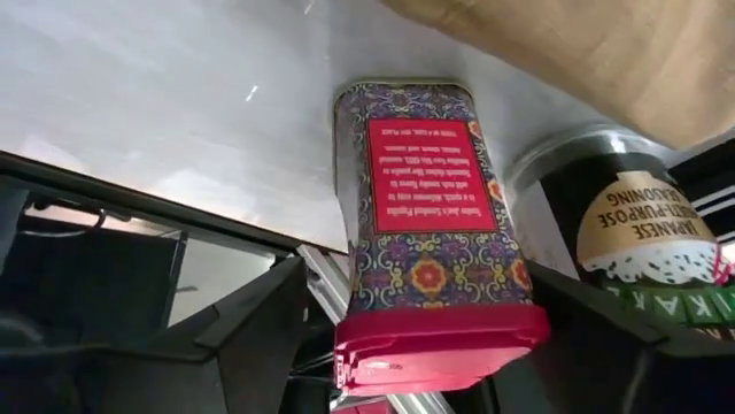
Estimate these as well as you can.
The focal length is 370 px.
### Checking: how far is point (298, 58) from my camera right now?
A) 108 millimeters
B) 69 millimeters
A

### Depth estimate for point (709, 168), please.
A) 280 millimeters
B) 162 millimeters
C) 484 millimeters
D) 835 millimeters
B

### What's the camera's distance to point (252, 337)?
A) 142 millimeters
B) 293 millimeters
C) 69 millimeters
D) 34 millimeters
C

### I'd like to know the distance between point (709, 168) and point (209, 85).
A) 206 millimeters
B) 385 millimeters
A

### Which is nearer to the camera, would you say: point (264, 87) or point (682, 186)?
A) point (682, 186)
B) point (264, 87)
B

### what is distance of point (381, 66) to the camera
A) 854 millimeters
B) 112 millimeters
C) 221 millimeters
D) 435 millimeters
B

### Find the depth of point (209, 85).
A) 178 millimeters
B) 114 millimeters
B

